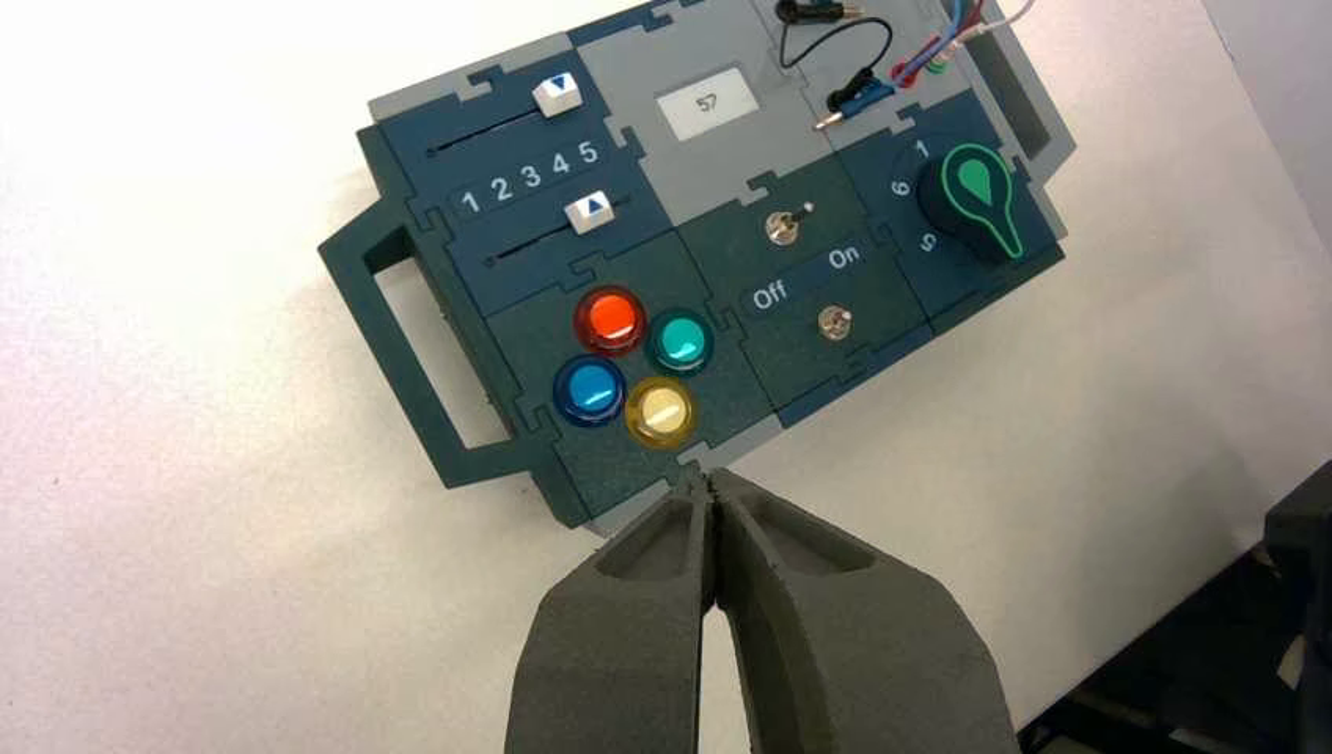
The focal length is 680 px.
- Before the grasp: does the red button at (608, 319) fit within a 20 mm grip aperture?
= no
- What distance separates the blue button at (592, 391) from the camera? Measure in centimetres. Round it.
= 30
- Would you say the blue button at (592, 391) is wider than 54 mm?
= no
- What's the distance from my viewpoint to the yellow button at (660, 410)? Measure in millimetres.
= 304
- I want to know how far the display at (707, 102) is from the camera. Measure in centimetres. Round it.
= 34
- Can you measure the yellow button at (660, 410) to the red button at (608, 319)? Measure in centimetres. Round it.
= 5
